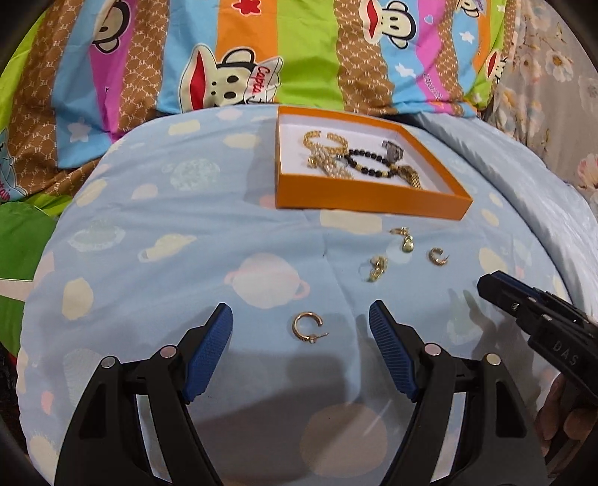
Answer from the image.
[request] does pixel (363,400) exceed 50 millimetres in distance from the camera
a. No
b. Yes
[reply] b
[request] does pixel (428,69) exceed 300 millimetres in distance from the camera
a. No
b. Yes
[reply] b
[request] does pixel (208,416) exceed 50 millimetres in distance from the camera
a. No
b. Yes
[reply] b
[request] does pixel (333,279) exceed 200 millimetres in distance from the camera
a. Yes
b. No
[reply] b
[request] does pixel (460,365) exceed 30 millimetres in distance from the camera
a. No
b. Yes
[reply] b
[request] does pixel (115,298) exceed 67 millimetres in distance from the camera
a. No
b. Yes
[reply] b
